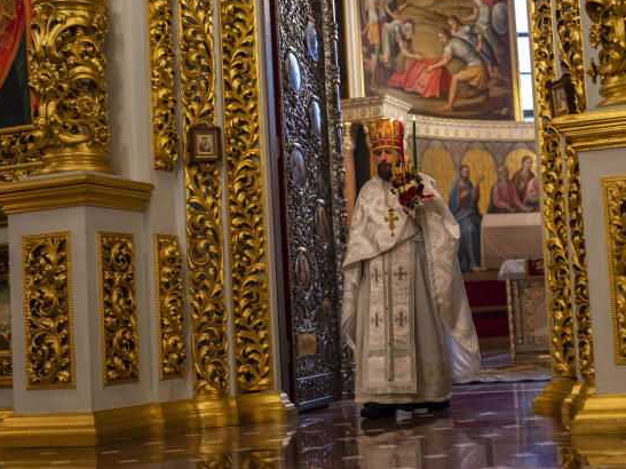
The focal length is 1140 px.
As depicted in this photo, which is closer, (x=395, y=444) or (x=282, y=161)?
(x=395, y=444)

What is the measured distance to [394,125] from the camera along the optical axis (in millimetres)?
8649

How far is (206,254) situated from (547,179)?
7.89 ft

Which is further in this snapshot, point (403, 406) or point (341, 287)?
point (341, 287)

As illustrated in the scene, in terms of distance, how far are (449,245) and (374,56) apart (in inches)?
430

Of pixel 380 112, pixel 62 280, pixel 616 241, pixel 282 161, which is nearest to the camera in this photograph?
pixel 616 241

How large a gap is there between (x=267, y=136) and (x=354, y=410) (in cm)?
222

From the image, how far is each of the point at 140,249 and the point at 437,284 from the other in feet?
7.00

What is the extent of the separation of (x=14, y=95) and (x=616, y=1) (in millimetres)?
4691

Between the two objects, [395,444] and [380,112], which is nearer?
[395,444]

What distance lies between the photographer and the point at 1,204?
7364mm

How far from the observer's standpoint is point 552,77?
716 centimetres

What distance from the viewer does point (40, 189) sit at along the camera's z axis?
716cm

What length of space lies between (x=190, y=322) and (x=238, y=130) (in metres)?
1.37

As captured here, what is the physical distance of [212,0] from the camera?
8141mm

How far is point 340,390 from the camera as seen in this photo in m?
9.83

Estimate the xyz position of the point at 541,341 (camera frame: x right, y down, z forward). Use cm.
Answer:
(283, 133, 1405)

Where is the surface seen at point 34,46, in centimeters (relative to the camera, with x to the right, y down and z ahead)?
(-176, -120, 742)

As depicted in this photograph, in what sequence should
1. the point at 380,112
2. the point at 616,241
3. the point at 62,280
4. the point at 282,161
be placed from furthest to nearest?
the point at 380,112, the point at 282,161, the point at 62,280, the point at 616,241

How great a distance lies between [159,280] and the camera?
7.70 meters

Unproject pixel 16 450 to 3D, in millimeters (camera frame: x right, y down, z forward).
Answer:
(-1774, 1295, 7084)

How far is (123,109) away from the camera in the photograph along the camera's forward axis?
779cm

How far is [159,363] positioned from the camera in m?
7.69
